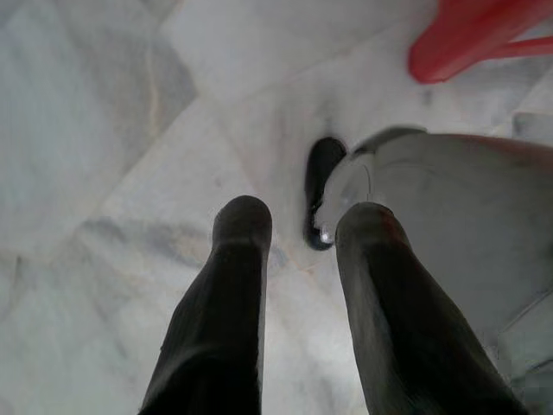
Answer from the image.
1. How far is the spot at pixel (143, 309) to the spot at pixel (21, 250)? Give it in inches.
11.3 inches.
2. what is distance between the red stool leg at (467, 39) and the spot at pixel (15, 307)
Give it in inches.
38.6 inches.
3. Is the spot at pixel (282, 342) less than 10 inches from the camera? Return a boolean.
False
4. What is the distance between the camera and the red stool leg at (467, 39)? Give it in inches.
16.8 inches.
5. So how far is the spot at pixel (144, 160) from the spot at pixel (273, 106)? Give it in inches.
10.4 inches.
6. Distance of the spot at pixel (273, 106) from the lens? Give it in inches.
24.2 inches.
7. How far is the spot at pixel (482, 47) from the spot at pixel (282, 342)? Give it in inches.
22.7 inches.
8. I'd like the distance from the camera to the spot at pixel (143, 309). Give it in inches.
28.5 inches.
